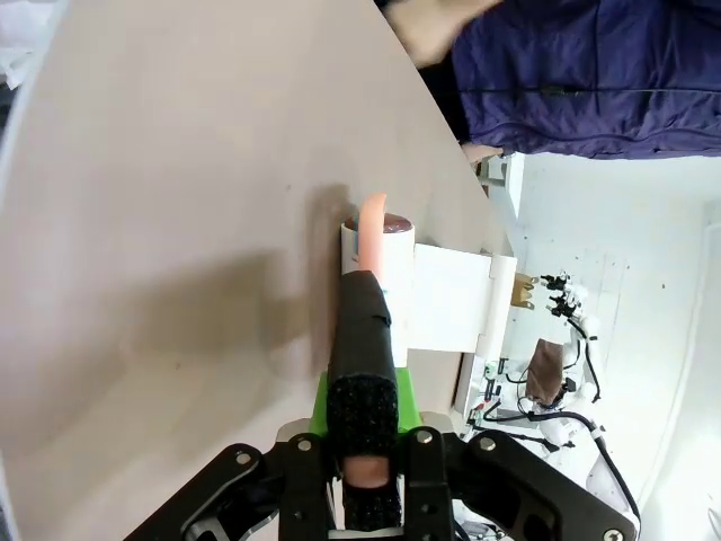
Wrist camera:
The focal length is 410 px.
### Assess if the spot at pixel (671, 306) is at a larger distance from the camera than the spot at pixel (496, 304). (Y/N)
Y

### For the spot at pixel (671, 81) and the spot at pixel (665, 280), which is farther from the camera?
It would be the spot at pixel (665, 280).

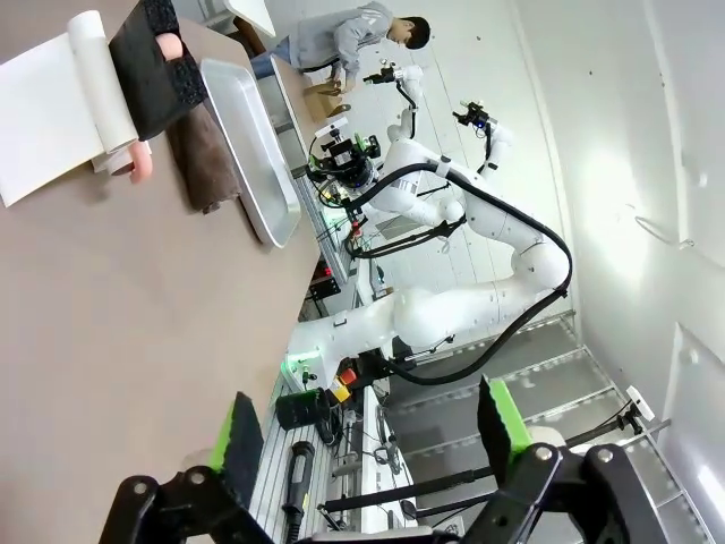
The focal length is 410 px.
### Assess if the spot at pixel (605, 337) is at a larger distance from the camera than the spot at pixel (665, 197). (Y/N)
Y

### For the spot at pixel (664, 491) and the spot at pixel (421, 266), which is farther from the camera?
It would be the spot at pixel (421, 266).

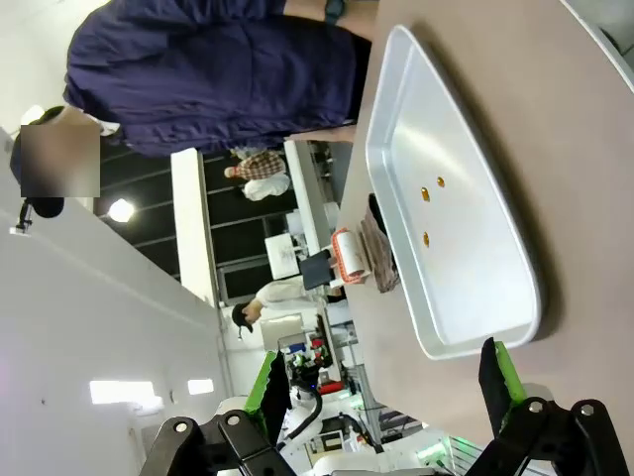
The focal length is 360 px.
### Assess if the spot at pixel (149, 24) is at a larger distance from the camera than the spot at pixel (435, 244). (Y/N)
Y

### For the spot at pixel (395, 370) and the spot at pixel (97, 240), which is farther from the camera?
It would be the spot at pixel (97, 240).

